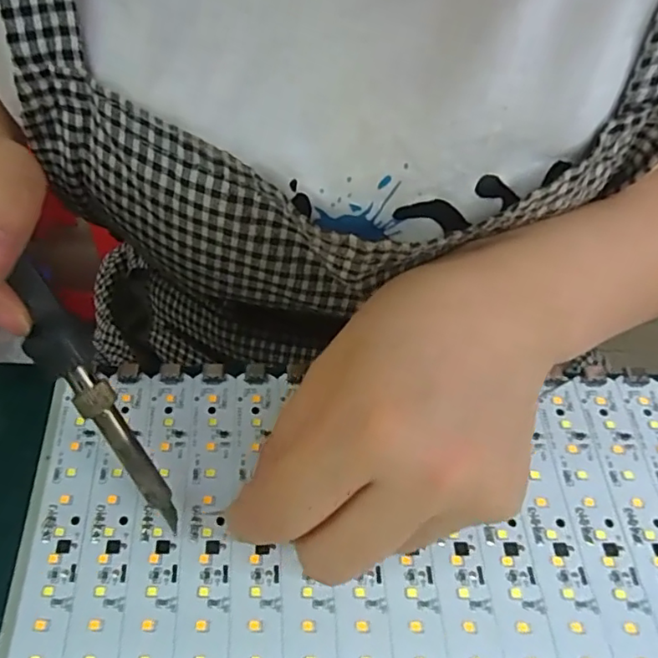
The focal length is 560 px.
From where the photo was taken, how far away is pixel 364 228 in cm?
19.5

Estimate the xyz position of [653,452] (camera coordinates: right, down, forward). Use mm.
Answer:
(121, 47, 233)

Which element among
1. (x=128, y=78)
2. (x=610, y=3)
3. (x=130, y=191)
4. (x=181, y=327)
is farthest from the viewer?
(x=181, y=327)

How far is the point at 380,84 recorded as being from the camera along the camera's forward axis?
177mm

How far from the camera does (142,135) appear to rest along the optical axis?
0.604 feet

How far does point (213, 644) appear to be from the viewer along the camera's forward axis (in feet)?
0.578

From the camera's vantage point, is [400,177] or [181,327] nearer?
[400,177]

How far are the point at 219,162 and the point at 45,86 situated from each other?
2.67 inches

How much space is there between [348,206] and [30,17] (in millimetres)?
122

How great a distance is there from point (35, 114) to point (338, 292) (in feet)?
0.428

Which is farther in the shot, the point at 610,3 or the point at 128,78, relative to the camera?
the point at 128,78

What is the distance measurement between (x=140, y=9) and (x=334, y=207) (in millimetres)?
90

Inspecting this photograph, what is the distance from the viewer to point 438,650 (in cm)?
18.4

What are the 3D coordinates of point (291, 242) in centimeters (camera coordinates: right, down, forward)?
(-1.5, -3.3, 20.7)

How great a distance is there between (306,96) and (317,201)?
34 millimetres

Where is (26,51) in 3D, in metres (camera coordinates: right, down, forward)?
(-0.102, -0.093, 0.175)

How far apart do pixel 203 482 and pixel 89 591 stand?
5.2 cm

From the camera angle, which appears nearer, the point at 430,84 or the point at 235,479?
the point at 430,84

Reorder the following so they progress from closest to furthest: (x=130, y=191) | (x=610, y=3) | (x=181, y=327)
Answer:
(x=610, y=3), (x=130, y=191), (x=181, y=327)

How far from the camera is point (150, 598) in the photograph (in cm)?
18.1

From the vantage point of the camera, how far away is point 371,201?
188mm

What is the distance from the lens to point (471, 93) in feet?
0.539

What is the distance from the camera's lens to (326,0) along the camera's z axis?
0.177m
